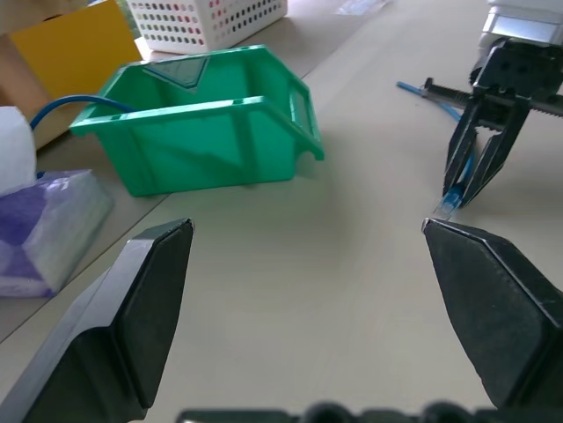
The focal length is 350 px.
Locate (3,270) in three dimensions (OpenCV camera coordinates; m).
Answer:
(-0.172, 0.036, 0.212)

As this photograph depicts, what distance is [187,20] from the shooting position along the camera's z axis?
1.510ft

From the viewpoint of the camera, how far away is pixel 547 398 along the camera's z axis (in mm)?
62

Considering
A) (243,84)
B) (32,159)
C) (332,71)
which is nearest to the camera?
(32,159)

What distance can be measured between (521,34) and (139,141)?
27.4 centimetres

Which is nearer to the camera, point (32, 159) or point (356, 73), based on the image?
point (32, 159)

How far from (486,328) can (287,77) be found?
277 mm

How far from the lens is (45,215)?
0.219 m

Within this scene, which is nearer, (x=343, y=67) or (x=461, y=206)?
(x=461, y=206)

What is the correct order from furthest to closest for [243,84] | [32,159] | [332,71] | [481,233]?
[332,71]
[243,84]
[32,159]
[481,233]

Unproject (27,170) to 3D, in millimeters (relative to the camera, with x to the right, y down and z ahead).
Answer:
(-161, -27, 217)

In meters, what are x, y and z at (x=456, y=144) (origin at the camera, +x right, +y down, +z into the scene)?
(0.127, -0.049, 0.250)

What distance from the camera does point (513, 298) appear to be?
6.7 centimetres

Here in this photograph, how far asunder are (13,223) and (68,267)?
0.143 ft

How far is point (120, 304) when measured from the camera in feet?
0.203

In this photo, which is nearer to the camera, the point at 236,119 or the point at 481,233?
the point at 481,233

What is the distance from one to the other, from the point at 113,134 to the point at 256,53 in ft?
0.466

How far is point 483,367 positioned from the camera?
7.4 cm

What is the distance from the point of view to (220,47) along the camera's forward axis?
49.8 cm

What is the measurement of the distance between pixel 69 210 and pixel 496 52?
31.1 cm

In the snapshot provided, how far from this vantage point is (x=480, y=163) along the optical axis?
0.778ft

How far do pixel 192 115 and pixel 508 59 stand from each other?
0.219 metres

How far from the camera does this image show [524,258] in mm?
73
